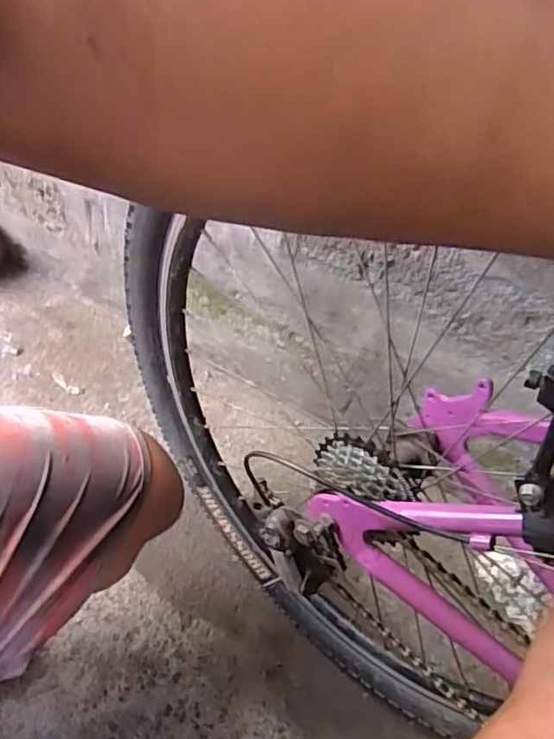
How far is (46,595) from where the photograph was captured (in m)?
0.456

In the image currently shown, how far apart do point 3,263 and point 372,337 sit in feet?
2.122

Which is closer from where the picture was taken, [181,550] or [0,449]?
[0,449]

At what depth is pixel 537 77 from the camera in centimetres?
17.3

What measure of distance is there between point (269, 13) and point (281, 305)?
0.631 meters

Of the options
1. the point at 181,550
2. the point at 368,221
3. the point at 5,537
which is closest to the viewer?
the point at 368,221

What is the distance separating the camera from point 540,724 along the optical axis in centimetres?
22.9

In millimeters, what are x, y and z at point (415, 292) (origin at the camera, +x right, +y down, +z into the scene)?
(139, -68, 684)

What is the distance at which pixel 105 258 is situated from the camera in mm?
905

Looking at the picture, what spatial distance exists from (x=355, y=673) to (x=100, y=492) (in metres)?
0.406

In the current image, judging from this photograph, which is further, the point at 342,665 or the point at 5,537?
the point at 342,665

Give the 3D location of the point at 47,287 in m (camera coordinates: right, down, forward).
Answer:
(-0.384, -0.121, 1.023)

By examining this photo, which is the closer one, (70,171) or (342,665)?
(70,171)

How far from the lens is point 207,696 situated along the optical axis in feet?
2.226

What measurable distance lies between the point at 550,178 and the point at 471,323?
0.507 meters

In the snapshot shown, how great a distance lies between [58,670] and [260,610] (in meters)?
0.268

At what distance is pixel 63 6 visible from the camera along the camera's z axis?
6.48 inches

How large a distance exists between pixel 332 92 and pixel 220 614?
69.5 cm

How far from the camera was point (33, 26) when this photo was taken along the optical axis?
0.555 feet

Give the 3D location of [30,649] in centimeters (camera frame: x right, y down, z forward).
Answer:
(-20.9, 23.7, 45.7)

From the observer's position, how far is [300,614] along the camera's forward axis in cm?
72.4

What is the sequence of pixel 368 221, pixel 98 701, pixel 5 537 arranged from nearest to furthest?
pixel 368 221, pixel 5 537, pixel 98 701

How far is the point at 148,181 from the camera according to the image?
204 millimetres
